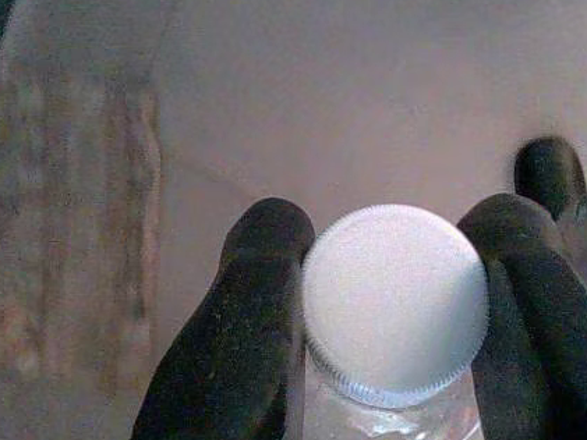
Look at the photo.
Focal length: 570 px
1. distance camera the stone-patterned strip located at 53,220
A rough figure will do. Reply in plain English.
The camera is separated from the stone-patterned strip located at 53,220 by 0.75 m.
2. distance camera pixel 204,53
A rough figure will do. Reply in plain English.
The camera is separated from pixel 204,53 by 0.67 m.
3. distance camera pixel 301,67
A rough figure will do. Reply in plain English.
The camera is separated from pixel 301,67 by 0.63 m.
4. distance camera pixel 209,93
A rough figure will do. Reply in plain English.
The camera is separated from pixel 209,93 by 0.68 m.
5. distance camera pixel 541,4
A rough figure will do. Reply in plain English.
The camera is separated from pixel 541,4 by 0.55 m.
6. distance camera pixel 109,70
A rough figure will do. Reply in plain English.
The camera is separated from pixel 109,70 by 0.70 m.
